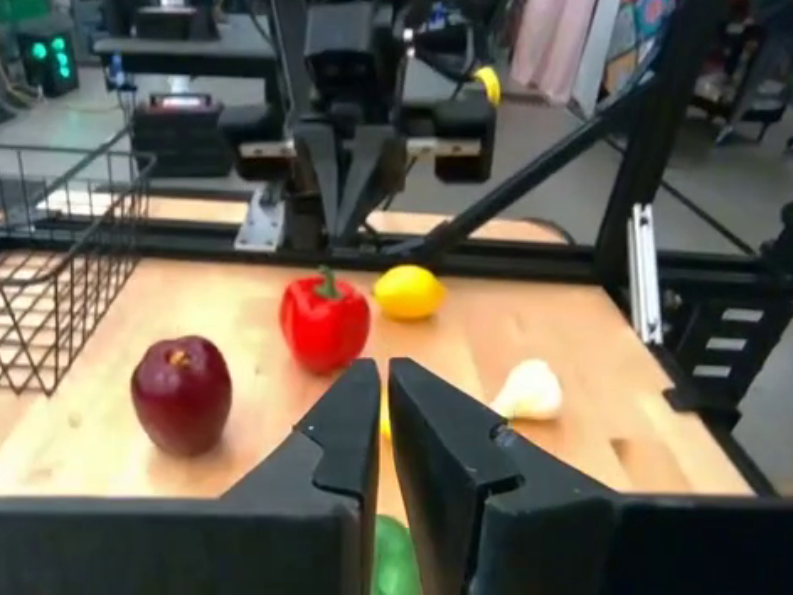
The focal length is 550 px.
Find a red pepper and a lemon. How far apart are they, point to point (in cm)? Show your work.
Red pepper: pixel (322, 305), depth ~ 45.2 cm
Lemon: pixel (409, 290), depth ~ 54.9 cm
Offset across the image ~ 8.8 cm
Depth offset = 54.9 - 45.2 = 9.7 cm
Total distance = sqrt(offset across the image**2 + depth offset**2) = sqrt(8.8**2 + 9.7**2) = 13.1 cm
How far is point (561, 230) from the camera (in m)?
0.76
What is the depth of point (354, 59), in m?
0.33
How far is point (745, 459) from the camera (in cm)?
43.1
